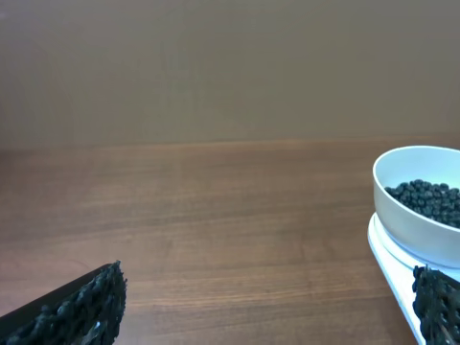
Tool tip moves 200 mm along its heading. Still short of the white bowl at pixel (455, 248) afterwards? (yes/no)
no

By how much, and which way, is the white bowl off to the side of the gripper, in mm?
159 mm to the right

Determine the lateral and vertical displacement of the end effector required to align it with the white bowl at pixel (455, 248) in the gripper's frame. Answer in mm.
159 mm to the right, 108 mm down

